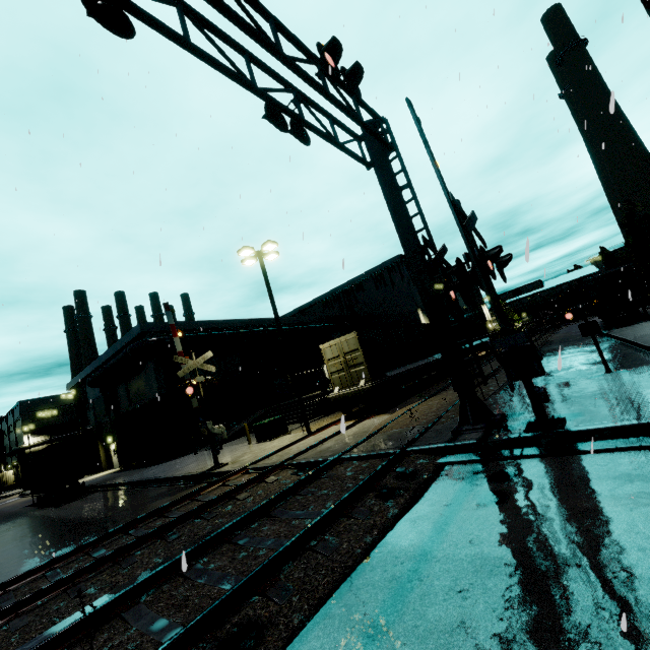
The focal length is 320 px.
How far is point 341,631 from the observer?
323 cm

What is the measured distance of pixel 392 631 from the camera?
10.0 feet

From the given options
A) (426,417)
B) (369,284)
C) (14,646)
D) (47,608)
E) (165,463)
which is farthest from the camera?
(369,284)

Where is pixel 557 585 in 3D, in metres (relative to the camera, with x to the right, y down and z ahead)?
(2.14, 2.40, 3.00)

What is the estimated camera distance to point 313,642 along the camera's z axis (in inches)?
126

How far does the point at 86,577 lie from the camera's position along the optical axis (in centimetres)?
642

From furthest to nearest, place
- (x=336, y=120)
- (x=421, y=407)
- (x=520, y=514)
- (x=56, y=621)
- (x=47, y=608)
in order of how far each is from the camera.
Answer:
(x=421, y=407) > (x=336, y=120) > (x=47, y=608) > (x=56, y=621) > (x=520, y=514)

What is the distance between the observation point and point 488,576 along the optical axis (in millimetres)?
3371

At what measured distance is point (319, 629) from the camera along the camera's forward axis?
3.35m

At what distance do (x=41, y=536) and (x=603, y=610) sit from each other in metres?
17.0

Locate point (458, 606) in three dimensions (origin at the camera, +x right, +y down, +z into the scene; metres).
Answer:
(1.27, 2.69, 3.10)

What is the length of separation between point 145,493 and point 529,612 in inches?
644

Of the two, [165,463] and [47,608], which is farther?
[165,463]

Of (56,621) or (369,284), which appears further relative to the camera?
(369,284)

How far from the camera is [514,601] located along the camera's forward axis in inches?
117

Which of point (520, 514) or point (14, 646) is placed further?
point (14, 646)

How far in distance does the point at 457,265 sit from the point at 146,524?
34.0 ft

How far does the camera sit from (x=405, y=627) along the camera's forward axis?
305 cm

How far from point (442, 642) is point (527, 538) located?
5.54 feet

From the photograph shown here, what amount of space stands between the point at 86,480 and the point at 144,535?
95.0 feet

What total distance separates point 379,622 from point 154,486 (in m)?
15.8

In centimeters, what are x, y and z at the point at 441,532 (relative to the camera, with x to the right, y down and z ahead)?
(158, 283, 443)

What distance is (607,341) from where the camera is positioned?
63.9 feet
